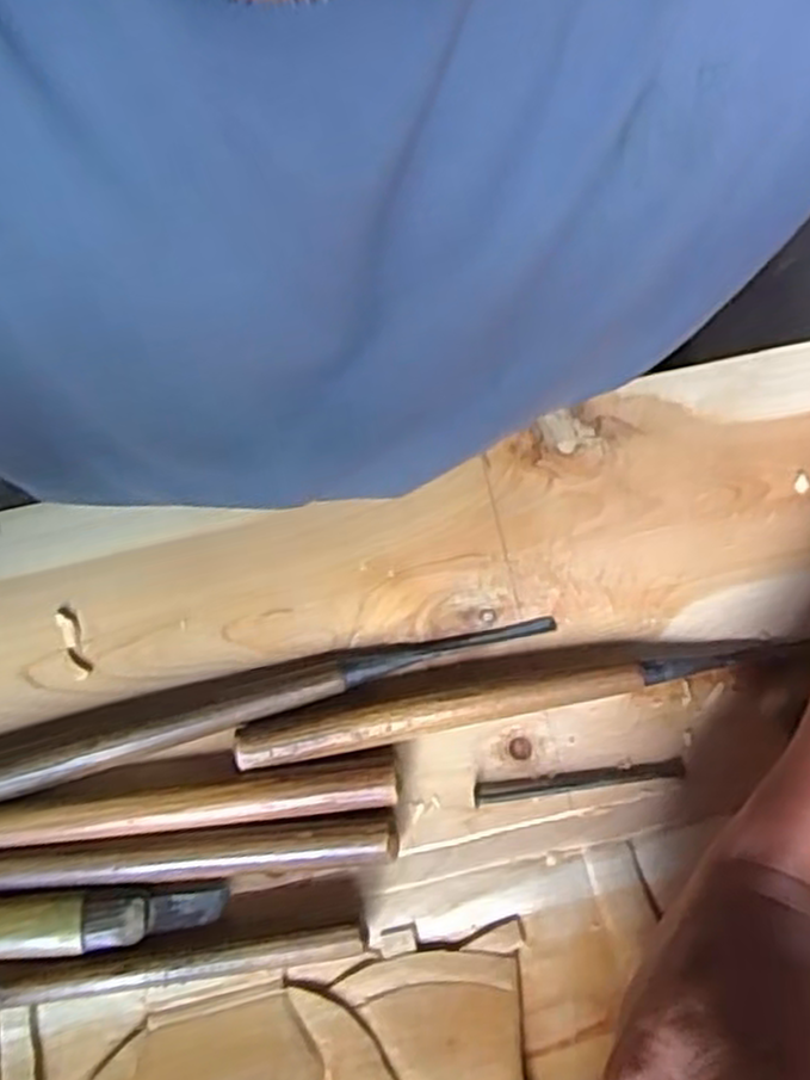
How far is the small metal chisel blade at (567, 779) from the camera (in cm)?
36.3
